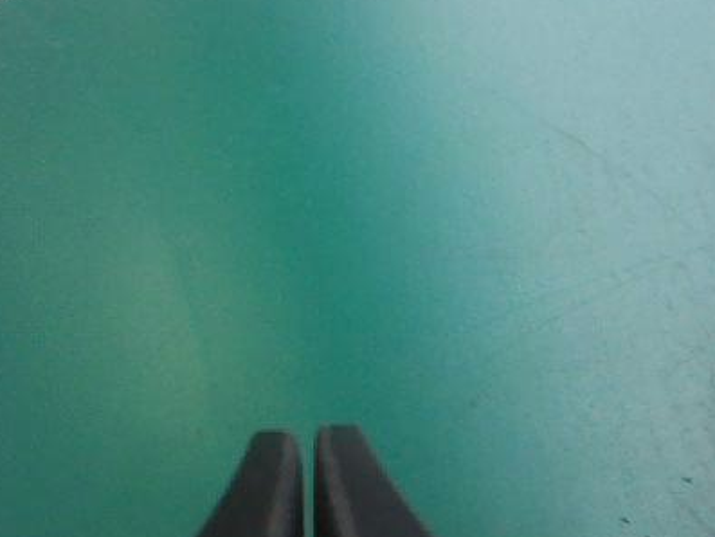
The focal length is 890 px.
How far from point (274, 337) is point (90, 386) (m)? About 0.102 meters
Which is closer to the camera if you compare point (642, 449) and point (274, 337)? Point (642, 449)
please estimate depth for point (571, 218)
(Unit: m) About 0.427 meters
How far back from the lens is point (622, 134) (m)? About 0.438 meters
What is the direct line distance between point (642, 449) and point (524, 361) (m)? About 0.060 meters
